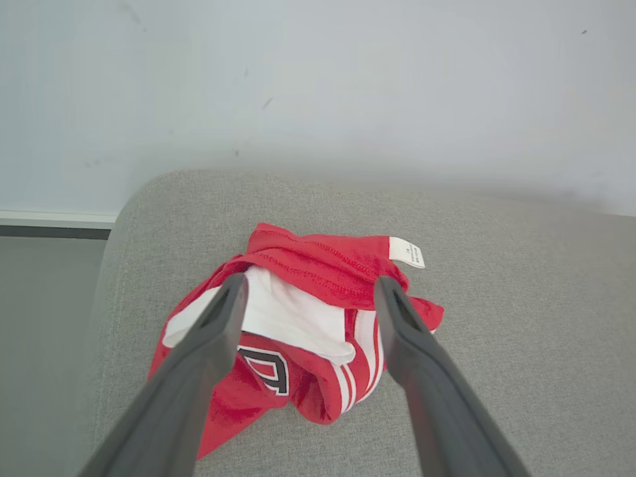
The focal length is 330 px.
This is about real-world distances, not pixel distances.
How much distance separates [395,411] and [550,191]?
0.544 m

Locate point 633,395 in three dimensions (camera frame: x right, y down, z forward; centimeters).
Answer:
(31.3, 15.4, 29.5)

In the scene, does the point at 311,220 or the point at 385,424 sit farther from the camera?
the point at 311,220

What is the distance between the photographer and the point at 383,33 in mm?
353

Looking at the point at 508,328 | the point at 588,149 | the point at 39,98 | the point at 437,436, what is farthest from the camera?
the point at 588,149

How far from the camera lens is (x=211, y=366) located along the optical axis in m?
0.077

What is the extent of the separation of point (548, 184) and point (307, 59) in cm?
47.7

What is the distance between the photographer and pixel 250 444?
0.712ft

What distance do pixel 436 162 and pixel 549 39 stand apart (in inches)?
7.64

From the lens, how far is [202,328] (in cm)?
8.2

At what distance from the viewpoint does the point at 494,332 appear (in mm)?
303

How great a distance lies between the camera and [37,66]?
0.342 metres

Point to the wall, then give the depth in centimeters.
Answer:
(316, 80), 39.1 centimeters

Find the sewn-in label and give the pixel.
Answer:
[407, 252]

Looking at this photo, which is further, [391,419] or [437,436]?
[391,419]

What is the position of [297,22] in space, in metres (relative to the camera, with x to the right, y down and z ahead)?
(-0.022, -0.218, 0.338)

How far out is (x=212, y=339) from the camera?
3.07 inches

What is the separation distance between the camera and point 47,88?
0.363m

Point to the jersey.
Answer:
(295,338)

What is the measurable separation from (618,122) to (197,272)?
609 mm
